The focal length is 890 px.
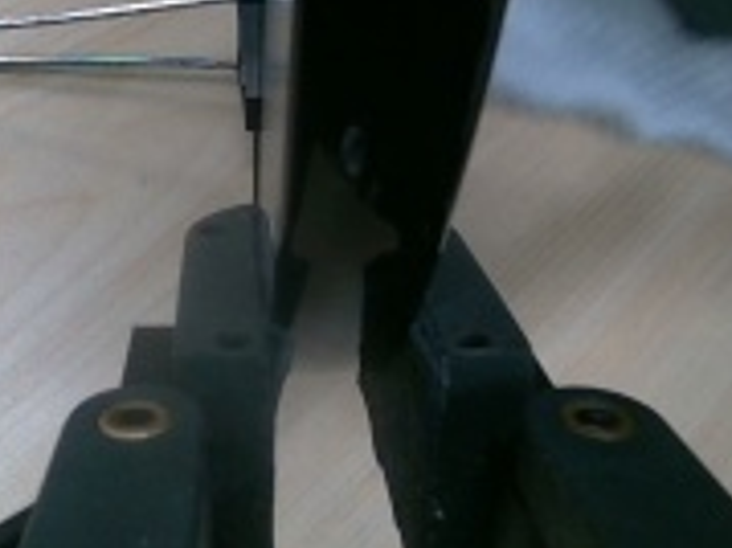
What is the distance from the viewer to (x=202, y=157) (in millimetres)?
205

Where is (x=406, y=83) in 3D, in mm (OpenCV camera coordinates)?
(3, -13, 63)

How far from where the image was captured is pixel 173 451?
6.7 cm

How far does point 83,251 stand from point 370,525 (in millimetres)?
82

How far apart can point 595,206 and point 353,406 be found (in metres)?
0.087

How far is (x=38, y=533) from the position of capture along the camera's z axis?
0.190 feet

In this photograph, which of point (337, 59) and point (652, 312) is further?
point (652, 312)

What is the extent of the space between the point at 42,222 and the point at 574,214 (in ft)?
0.427

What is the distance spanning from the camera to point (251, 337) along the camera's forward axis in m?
0.080

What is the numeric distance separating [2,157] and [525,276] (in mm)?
125

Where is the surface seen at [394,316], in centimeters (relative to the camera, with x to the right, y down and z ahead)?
(0.2, 0.4, 8.3)

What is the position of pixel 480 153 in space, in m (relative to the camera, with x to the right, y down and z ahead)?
(0.028, -0.031, 0.231)

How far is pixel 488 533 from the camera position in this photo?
3.26 inches

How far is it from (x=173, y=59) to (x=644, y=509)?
0.580ft

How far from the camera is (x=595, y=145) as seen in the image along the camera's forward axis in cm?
24.5

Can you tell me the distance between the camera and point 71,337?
178 millimetres

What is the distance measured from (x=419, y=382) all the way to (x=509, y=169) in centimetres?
15.8

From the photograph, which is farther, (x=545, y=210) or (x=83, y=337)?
(x=545, y=210)

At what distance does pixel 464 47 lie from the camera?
0.203ft

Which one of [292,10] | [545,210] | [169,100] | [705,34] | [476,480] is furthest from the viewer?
[545,210]

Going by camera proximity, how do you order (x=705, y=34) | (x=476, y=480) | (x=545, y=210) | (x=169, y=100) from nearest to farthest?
1. (x=476, y=480)
2. (x=705, y=34)
3. (x=169, y=100)
4. (x=545, y=210)

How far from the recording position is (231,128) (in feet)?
0.693

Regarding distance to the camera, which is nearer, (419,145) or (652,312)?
(419,145)
